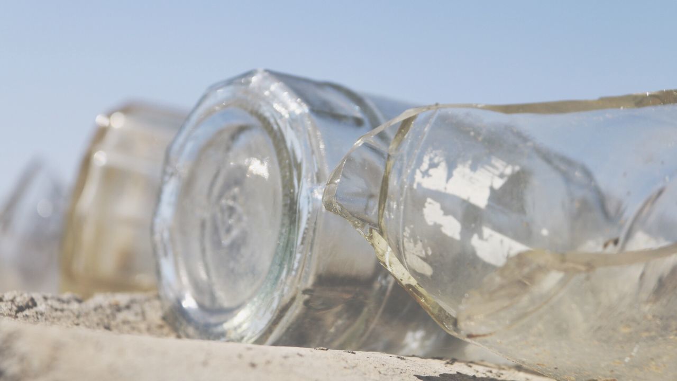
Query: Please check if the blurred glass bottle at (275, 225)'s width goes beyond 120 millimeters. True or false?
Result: False
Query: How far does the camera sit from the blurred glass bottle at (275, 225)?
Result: Roughly 253 millimeters
